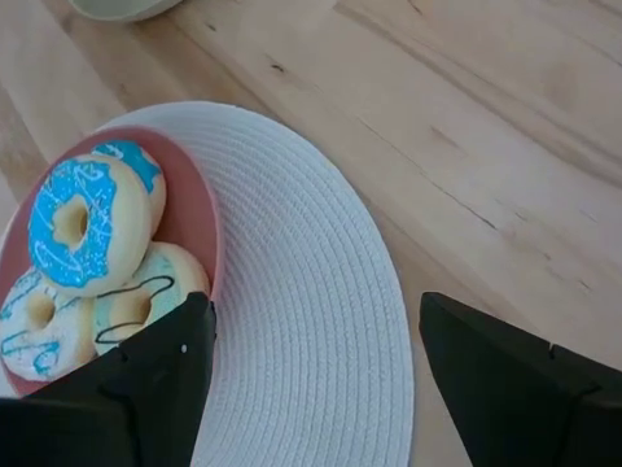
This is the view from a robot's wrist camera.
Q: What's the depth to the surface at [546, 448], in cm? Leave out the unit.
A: 6.7
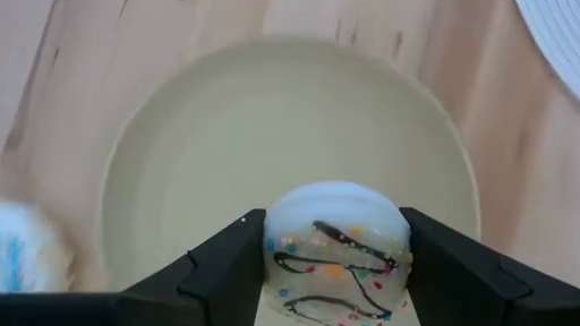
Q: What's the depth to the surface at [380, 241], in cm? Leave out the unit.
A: 8.6
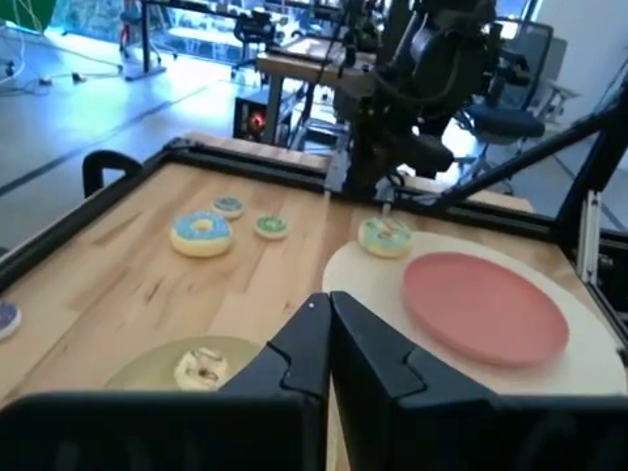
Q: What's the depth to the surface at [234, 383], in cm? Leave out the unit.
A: 6.1
